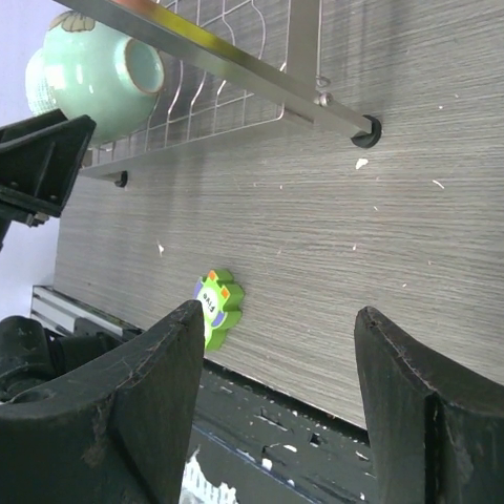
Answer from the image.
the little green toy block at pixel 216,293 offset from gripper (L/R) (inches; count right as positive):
-2.4
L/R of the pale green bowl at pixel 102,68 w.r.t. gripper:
left
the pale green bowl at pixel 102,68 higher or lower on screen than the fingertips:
higher
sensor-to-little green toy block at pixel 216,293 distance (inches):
16.4
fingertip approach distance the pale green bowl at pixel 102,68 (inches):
11.5
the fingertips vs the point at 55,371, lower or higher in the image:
higher
